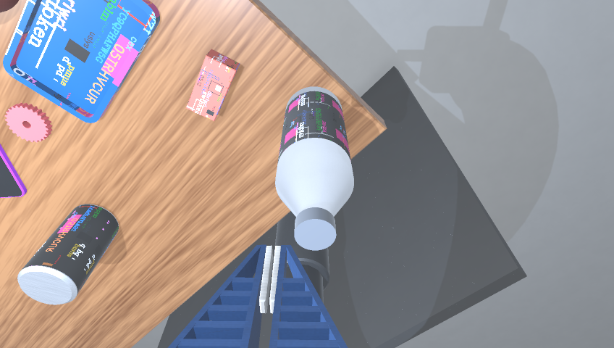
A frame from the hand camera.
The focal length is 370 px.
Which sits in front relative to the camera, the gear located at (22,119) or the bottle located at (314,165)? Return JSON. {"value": "bottle"}
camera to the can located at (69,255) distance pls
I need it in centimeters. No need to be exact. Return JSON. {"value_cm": 44}
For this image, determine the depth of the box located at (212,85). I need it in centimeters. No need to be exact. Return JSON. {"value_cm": 40}
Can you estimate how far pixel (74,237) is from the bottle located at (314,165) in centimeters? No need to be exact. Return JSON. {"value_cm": 35}
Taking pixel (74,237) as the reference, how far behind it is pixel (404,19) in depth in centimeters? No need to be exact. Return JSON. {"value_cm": 55}
